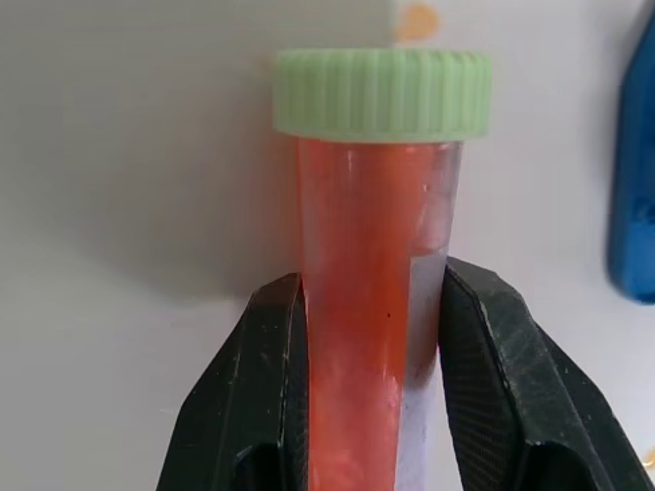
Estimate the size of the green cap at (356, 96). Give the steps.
Real size ≈ 3.1 cm
Opposite edges: (275, 96), (489, 96)
Size in pixels = 489 - 275 = 214 px
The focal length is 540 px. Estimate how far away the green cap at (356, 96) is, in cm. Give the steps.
Distance = focal length × real size / size in pixels = 540 × 3.1 / 214 = 7.8 cm
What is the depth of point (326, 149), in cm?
7.8
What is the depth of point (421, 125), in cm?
7.3
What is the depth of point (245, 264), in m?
0.102
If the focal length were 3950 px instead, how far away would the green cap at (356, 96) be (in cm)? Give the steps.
Distance = focal length × real size / size in pixels = 3950 × 3.1 / 214 = 57.2 cm
